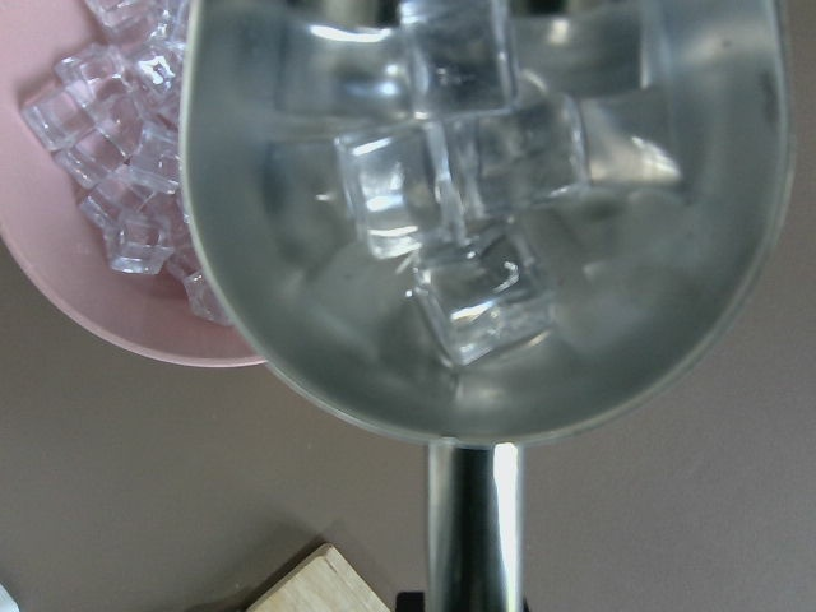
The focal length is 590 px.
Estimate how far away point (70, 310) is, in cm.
22.5
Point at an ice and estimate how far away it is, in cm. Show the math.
Position in the image: (482, 293)
Opposite edges: (427, 318), (541, 271)
Span in pixels = √((541 − 427)² + (318 − 271)²) = 123 px
True span ≈ 2.4 cm
Depth = focal length × true span / span in pixels = 590 × 2.4 / 123 = 11.5 cm
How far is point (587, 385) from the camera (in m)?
0.103
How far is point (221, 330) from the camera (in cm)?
25.1
